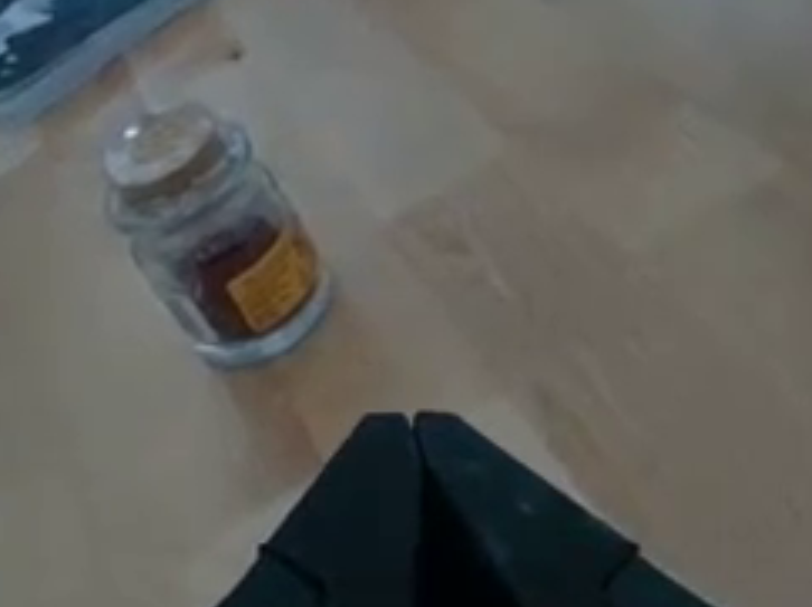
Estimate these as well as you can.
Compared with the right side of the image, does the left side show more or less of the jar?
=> more
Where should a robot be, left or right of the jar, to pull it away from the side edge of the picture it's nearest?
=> right
